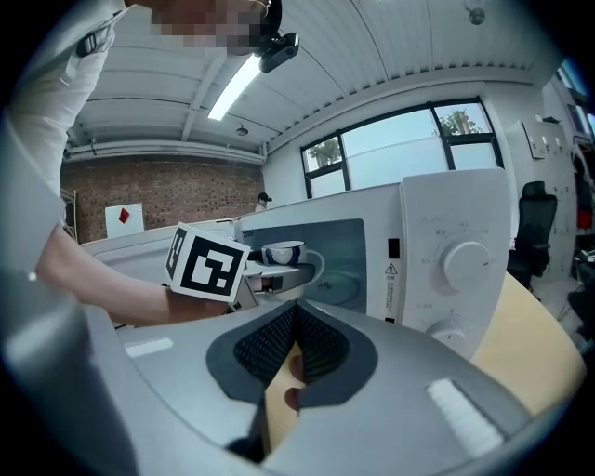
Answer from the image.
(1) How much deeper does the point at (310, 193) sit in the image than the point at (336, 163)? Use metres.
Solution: Around 0.45 m, I think.
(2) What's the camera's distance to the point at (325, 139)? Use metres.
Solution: It's roughly 2.42 m from the lens.
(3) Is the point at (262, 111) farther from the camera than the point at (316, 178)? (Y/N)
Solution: N.
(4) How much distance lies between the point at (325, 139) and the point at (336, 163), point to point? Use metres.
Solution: That's roughly 0.54 m.
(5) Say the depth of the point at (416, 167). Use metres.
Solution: Depth: 1.59 m.
